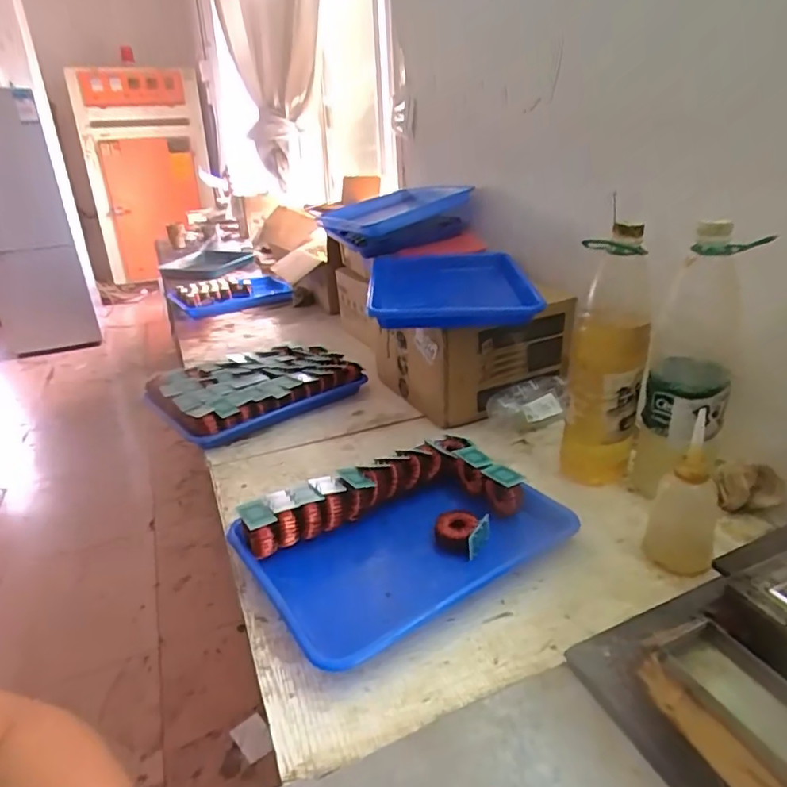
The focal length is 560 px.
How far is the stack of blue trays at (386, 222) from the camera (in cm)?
122.2
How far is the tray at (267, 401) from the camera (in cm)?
98.3
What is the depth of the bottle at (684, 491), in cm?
56.0
